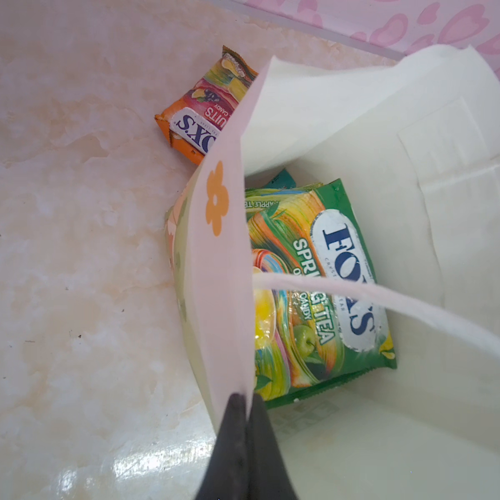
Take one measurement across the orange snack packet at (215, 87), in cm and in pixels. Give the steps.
True span ≈ 14.0 cm
Opposite edges: (171, 146), (239, 56)
Span in the image = √((239 − 171)² + (146 − 56)²) = 113 px
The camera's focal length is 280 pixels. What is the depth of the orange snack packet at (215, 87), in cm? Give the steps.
Distance from the camera = focal length × true span ÷ span in the image = 280 × 14.0 ÷ 113 = 34.7 cm
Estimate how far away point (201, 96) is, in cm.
32.9
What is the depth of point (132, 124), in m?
0.33
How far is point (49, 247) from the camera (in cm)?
28.8
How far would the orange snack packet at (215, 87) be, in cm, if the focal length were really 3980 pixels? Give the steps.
Distance from the camera = focal length × true span ÷ span in the image = 3980 × 14.0 ÷ 113 = 493.1 cm
